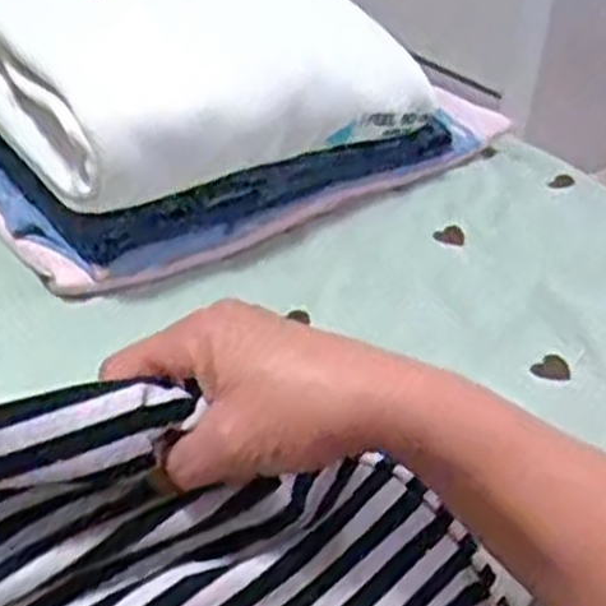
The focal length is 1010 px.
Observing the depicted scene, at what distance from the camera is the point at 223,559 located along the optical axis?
0.436 m

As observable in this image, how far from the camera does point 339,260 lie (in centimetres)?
69.2

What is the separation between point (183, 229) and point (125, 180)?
7.3 centimetres

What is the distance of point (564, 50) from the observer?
196.5 cm

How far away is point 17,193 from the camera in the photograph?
670 mm

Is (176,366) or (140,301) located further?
(140,301)

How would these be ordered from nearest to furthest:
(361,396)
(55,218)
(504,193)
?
(361,396)
(55,218)
(504,193)

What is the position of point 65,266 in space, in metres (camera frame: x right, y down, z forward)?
(-0.146, -0.023, 0.631)

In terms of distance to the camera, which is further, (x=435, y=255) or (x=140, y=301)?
(x=435, y=255)

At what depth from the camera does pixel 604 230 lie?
71.7 centimetres

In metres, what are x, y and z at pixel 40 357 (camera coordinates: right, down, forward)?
(-0.146, 0.030, 0.576)

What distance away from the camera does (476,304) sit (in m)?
0.668

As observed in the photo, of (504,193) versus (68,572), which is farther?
(504,193)

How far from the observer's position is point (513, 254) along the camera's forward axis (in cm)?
70.1

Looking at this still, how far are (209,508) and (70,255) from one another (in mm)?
255

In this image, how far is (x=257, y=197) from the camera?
0.678m

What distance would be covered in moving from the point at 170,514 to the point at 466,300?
1.002ft

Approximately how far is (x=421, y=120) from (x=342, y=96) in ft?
0.200

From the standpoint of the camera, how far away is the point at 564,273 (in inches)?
26.61

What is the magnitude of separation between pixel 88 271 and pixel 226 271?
8.9 cm

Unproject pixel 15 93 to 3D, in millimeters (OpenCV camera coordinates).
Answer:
(-175, -128, 625)

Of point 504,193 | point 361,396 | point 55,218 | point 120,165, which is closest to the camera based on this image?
point 361,396

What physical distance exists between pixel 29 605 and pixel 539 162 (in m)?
0.553
